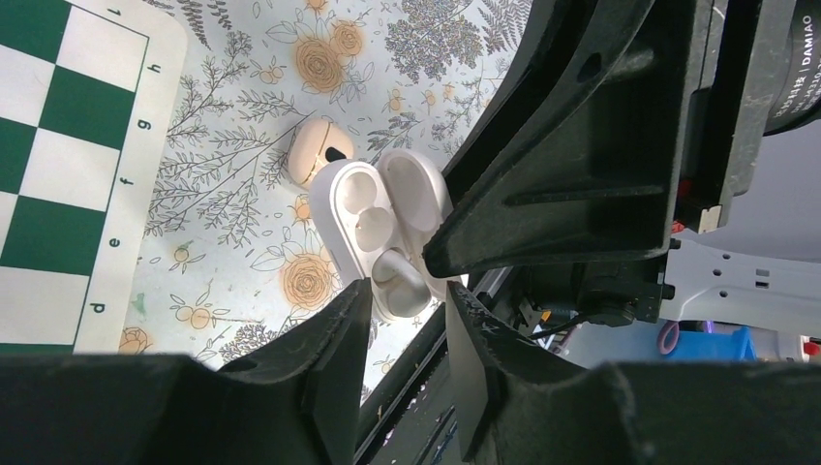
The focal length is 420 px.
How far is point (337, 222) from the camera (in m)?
0.135
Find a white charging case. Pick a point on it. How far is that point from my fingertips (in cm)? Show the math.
Where the fingertips would meet: pixel (406, 289), depth ≈ 14.9 cm
White charging case: pixel (380, 207), depth ≈ 14.4 cm
Ahead = object depth - fingertip depth = 14.4 - 14.9 = -0.5 cm
Right of the fingertips ≈ -0.9 cm
Down from the fingertips ≈ -2.9 cm
Straight-line distance = √(ahead² + right² + down²) = √((-0.5)² + (-0.9)² + (-2.9)²) = 3.1 cm
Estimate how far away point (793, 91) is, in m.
0.126
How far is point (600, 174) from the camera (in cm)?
13.5
